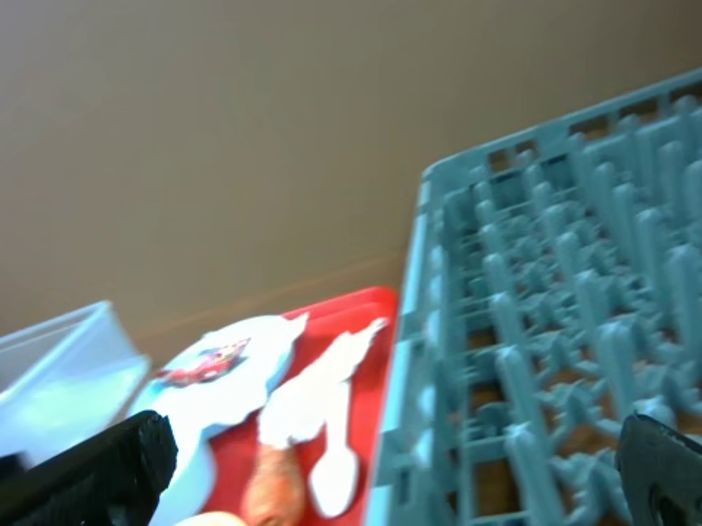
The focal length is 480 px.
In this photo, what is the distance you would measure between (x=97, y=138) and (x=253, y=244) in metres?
0.237

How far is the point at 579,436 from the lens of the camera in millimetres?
279

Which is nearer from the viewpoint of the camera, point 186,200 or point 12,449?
point 12,449

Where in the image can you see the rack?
(632, 263)

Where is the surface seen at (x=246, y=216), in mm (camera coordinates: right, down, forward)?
(-138, -62, 651)

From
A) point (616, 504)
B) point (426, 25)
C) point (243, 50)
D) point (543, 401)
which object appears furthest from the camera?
point (243, 50)

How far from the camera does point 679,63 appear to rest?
463 millimetres

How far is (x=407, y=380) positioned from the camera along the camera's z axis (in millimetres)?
251

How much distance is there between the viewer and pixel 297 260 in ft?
2.199

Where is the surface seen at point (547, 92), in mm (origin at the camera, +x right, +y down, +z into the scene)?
(217, -188, 504)

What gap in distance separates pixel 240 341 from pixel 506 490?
338mm

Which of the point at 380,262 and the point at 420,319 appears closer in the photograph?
the point at 420,319

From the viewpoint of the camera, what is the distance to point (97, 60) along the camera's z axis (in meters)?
0.588

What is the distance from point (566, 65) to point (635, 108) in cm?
8.8

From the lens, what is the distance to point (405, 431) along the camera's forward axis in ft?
0.742

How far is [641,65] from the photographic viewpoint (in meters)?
0.471

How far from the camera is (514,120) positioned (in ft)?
1.720

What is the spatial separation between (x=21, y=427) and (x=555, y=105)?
0.640 metres
